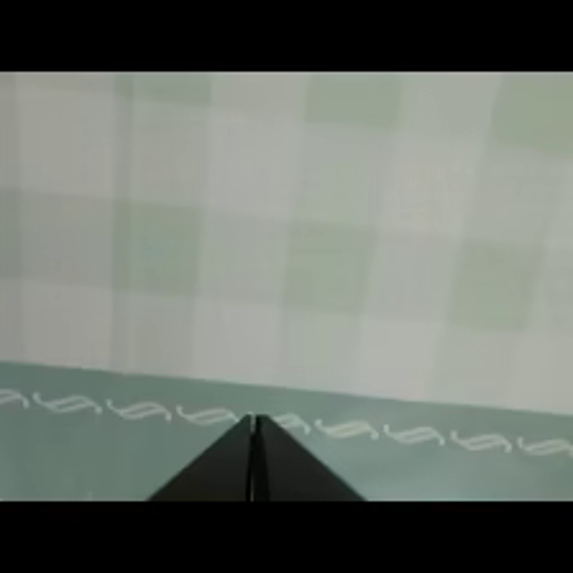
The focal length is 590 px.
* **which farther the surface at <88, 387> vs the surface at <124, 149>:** surface at <88, 387>
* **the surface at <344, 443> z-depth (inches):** 12.7
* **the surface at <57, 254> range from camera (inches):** 11.0
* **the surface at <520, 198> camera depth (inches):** 11.0
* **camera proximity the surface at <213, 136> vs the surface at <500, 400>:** surface at <213, 136>
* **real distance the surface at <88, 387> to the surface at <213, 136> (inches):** 5.6
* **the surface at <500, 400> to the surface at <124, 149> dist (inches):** 9.2
